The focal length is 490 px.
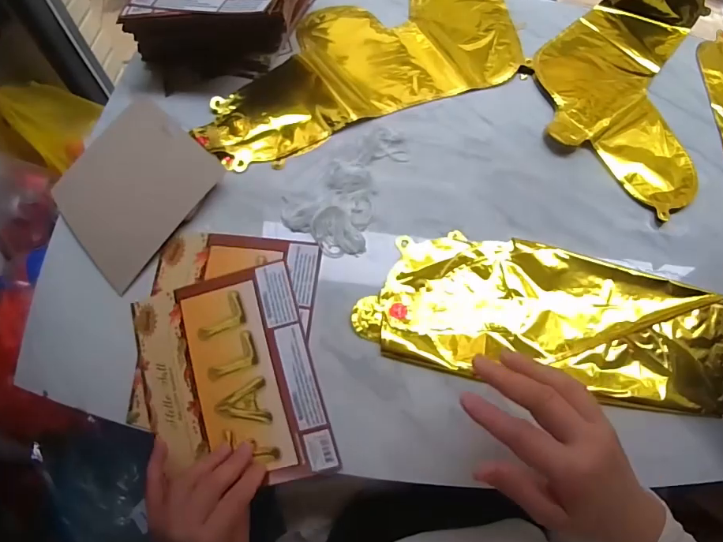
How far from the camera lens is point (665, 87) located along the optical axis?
48.4 centimetres

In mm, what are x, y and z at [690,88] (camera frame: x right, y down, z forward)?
(417, -233, 484)

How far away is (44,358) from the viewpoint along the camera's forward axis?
1.377 feet

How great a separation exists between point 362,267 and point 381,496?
0.913 feet

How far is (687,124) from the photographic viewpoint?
0.464 metres

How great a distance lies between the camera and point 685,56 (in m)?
0.505

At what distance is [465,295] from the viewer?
41.9 cm

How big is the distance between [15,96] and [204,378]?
789 mm

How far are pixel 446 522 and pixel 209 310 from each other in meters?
0.323

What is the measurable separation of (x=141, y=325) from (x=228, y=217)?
13.5cm

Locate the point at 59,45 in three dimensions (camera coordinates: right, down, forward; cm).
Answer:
(-61.4, -43.4, 75.5)

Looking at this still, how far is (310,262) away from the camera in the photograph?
1.443ft

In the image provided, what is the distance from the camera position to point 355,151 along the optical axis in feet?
1.541

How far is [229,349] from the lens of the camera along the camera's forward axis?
0.420 metres

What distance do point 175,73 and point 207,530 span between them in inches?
19.10

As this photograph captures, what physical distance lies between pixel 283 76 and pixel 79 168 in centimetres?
26.4

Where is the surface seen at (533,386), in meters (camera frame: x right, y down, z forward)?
(0.107, 0.073, 0.286)

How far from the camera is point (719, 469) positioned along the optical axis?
1.105 feet
